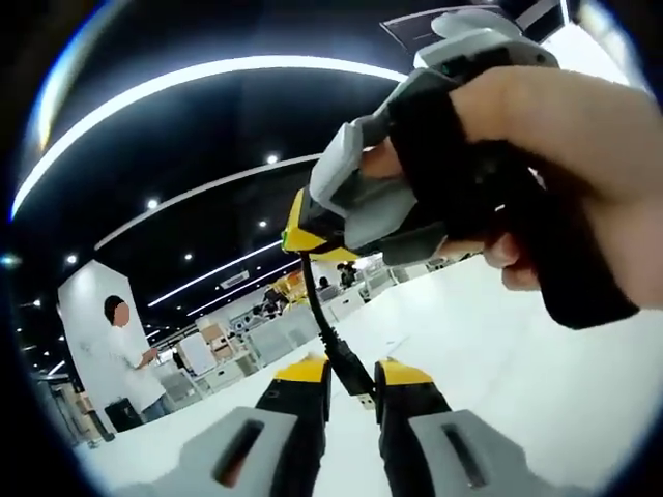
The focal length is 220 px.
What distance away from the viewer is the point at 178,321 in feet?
13.713

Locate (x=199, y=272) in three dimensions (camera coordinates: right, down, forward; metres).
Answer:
(-3.473, 0.404, 4.233)

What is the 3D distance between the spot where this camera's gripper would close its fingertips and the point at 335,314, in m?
2.345

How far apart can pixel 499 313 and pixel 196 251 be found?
15.054ft

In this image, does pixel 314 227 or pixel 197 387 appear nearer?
pixel 314 227

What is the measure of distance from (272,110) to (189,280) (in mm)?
4217

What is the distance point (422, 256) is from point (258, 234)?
16.237ft

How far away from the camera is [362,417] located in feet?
0.739

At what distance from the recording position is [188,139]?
63.27 inches

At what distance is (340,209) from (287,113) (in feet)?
9.079

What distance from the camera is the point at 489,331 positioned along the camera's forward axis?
9.69 inches

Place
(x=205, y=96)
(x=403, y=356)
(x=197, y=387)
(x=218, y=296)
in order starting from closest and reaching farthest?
(x=403, y=356) → (x=205, y=96) → (x=197, y=387) → (x=218, y=296)

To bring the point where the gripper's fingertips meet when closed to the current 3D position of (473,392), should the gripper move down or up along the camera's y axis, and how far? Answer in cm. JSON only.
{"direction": "down", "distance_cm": 8.9}

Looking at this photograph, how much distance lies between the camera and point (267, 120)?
209.9 cm

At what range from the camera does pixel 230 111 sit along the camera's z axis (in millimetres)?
1663

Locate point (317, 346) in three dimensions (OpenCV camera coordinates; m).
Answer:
(-0.113, 0.336, 0.755)

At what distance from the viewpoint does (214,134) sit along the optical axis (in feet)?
5.929

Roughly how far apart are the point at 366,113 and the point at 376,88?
492mm

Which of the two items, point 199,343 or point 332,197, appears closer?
point 332,197

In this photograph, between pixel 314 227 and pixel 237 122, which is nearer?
pixel 314 227

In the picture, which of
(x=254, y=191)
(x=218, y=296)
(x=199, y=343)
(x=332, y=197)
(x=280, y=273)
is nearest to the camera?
(x=332, y=197)

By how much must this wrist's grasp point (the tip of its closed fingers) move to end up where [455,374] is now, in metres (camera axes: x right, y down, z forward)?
(0.132, 0.093, 0.089)

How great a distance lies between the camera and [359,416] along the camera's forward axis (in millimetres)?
230

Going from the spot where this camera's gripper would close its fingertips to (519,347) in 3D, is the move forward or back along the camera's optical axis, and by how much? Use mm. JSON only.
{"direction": "forward", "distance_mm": 48}

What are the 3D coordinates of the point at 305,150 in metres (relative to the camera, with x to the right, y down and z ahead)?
(-0.658, -1.601, 3.019)

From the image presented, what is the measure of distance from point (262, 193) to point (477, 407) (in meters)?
3.776

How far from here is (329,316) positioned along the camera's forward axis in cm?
235.3
